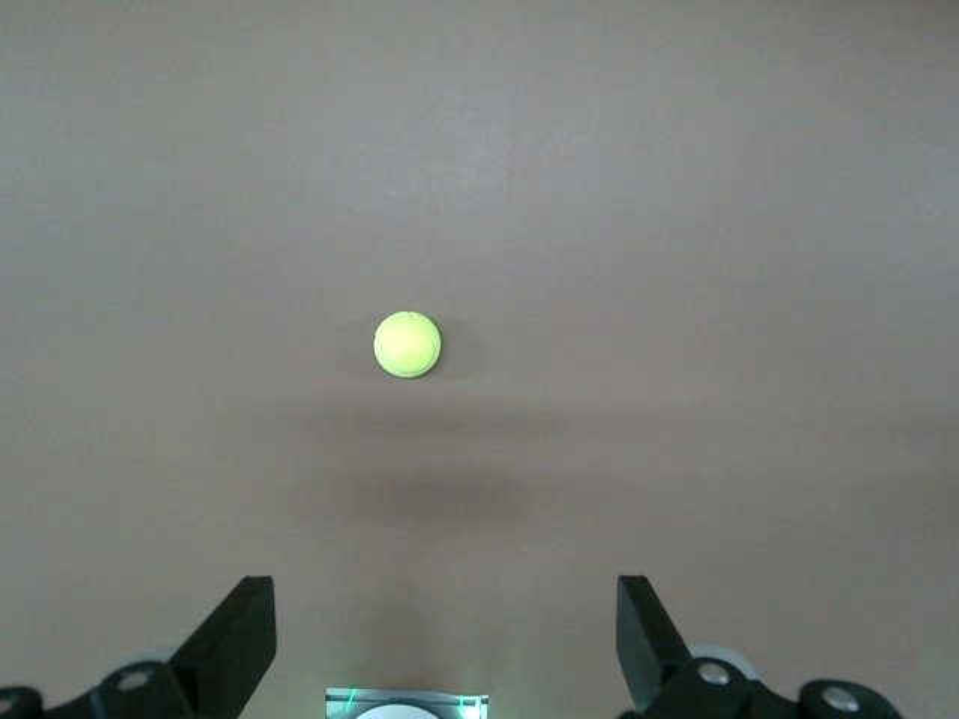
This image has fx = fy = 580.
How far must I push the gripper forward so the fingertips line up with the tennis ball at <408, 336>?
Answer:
Roughly 406 mm
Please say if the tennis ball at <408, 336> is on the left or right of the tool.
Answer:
Left
